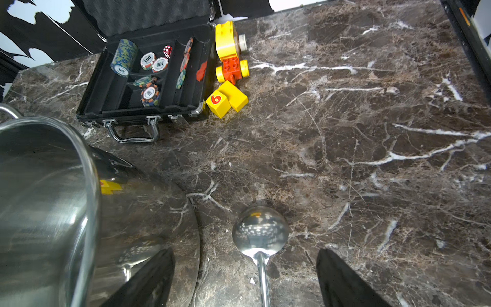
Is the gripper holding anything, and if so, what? The gripper doesn't appear to be holding anything.
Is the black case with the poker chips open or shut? Open
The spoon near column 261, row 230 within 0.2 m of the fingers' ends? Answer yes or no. yes
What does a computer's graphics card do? It processes and produces the images shown on the screen.
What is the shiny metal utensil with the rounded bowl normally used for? Scooping or serving food
